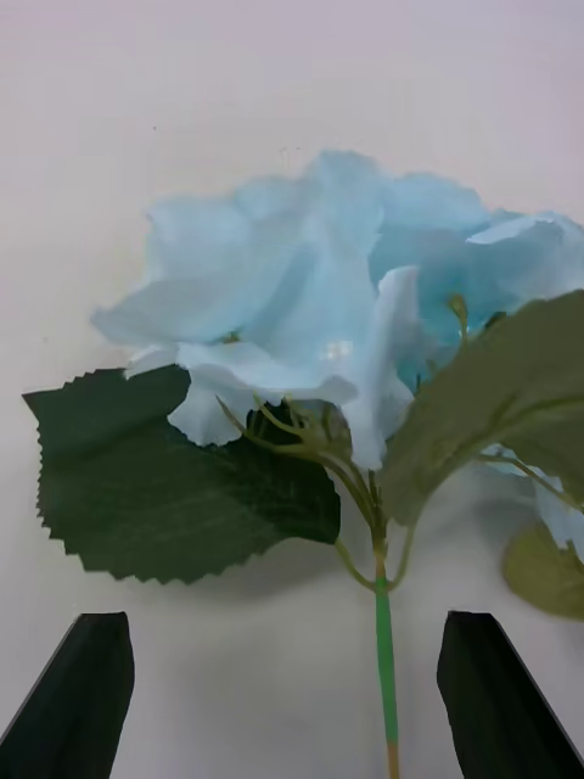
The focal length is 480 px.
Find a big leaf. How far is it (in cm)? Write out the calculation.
Position in the image: (112, 475)
Endpoints: (39, 489), (293, 458)
Size in the image = sqrt((293 - 39)**2 + (489 - 458)**2) = 256 px
True size ~ 8.3 cm
Distance = focal length * true size / size in the image = 480 * 8.3 / 256 = 15.6 cm
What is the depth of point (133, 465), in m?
0.154
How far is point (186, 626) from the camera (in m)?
0.157
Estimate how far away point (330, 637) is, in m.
0.161
